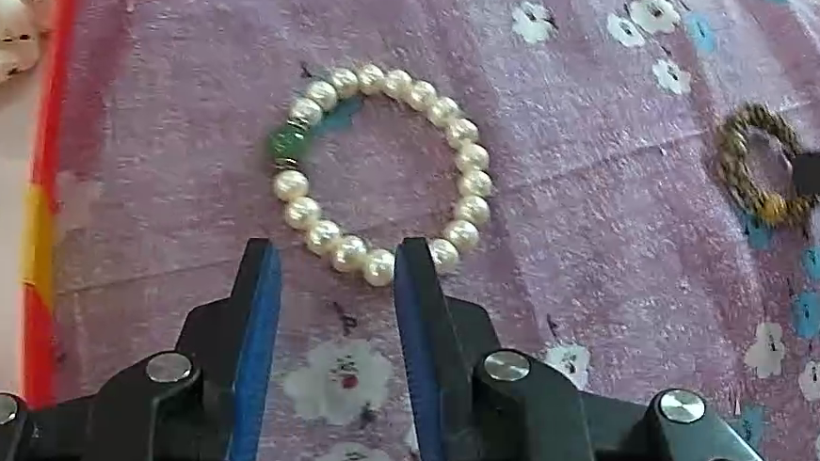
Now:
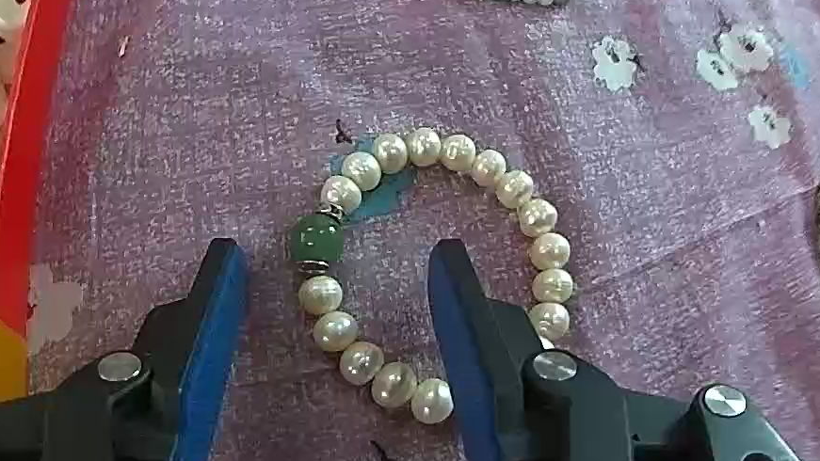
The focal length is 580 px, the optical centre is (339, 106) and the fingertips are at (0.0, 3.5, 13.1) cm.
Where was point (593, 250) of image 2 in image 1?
[509, 162]
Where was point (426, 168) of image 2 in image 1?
[372, 97]
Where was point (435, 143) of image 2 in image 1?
[379, 77]
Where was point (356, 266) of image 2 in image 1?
[318, 167]
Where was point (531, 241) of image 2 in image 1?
[456, 151]
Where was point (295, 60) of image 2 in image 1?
[268, 16]
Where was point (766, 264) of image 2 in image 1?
[669, 185]
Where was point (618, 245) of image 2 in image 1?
[530, 159]
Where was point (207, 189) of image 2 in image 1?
[200, 112]
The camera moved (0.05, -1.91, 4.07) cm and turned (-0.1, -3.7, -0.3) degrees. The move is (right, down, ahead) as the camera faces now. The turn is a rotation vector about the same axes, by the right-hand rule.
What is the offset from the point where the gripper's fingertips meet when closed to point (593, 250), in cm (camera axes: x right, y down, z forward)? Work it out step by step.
Same point in image 1: (509, 162)
Lens distortion: too large to triangulate
Estimated depth ≈ 13.7 cm
Right of the camera ≈ 6.6 cm
Down from the camera ≈ 3.7 cm
Offset = (right, down, depth) − fingertips = (6.6, 3.7, 13.7) − (0.0, 3.5, 13.1) = (6.6, 0.2, 0.6) cm
Between the fingers? no
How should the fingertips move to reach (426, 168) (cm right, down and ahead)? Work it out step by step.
Same point in image 1: (372, 97)
Lens distortion: small
With the camera's turn undone = (372, 97) rotated by (0.1, 3.7, 0.3) degrees = (410, 96)
Shift in y = 96 − 168 = -72 px
Pixels from centre = 96 − 106 = -10 px
Depth = (focal length × move down − pixels from centre × move ahead) ÷ shift = (580 × (-1.91) − (-10) × 4.07) ÷ (-72) = (-1107.8 − (-40.7)) ÷ (-72) = -1067.1 ÷ (-72) = 14.8 cm
Right of the camera = (x − centre x) × depth ÷ focal length = (426 − 339) × 14.8 ÷ 580 = 2.2 cm
Down from the camera = (y − centre y) × depth ÷ focal length = (168 − 106) × 14.8 ÷ 580 = 1.6 cm
Offset = (right, down, depth) − fingertips = (2.2, 1.6, 14.8) − (0.0, 3.5, 13.1) = (2.2, -1.9, 1.7) cm
Between the fingers? no
